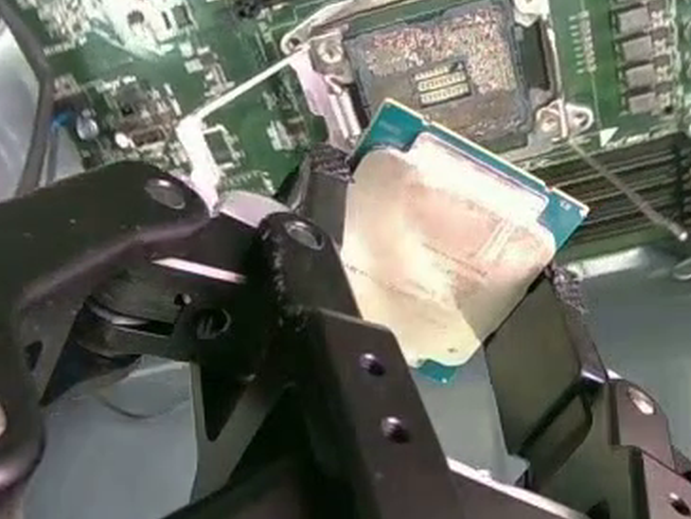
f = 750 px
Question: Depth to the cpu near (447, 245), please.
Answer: About 14.3 centimetres.

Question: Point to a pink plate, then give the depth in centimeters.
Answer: No pink plate in view.

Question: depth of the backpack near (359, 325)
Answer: Not in view.

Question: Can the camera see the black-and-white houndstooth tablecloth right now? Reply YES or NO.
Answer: NO.

